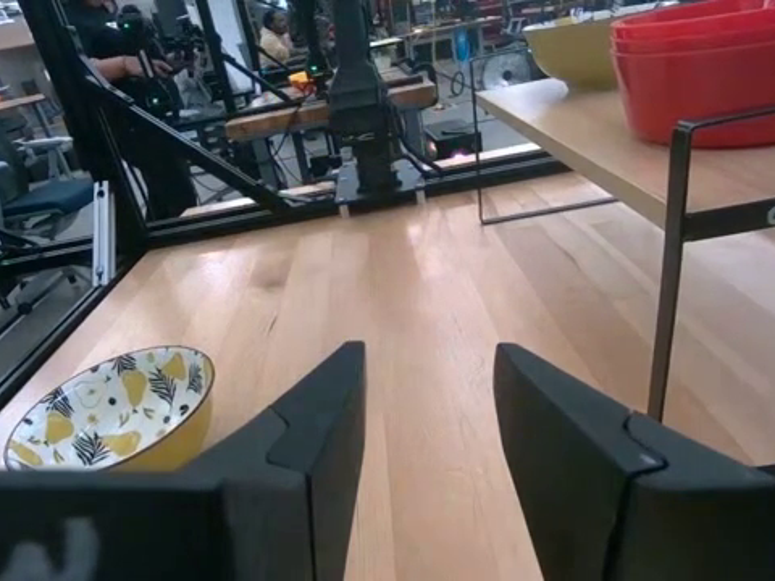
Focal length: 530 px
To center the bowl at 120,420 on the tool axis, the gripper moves 7.6 in left and 6.1 in down.
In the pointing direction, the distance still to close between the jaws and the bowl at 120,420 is 8.4 in.
